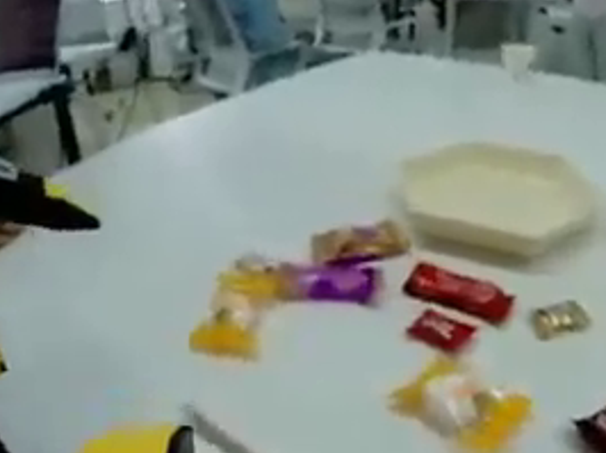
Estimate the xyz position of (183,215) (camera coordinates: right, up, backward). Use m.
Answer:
(-0.133, 0.011, -0.522)

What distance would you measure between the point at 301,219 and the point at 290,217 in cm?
1.3

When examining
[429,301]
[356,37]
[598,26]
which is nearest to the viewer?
[429,301]

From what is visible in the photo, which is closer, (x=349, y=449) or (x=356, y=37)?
(x=349, y=449)

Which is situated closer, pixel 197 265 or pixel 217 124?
pixel 197 265

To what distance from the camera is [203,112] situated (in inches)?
33.92

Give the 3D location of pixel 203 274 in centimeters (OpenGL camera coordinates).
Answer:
(-8.9, -4.2, -42.1)

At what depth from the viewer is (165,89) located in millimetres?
4245

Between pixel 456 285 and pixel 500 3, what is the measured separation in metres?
2.144

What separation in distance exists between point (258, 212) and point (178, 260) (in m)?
0.106

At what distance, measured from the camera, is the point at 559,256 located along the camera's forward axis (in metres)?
0.386

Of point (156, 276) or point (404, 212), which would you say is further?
point (404, 212)

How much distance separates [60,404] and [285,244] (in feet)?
0.813

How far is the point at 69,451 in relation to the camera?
26.5 cm

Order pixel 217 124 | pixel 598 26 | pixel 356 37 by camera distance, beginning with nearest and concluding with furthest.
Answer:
pixel 217 124, pixel 598 26, pixel 356 37

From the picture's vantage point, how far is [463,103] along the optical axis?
796 millimetres

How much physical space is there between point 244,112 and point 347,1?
6.586ft

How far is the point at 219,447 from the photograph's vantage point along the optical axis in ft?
0.868

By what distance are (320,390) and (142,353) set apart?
0.139 metres

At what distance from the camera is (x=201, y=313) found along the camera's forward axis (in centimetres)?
37.7

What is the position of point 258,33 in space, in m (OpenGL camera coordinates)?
(-0.225, 0.818, -1.966)

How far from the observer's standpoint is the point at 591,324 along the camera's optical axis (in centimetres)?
30.3

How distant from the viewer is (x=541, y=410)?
0.824ft
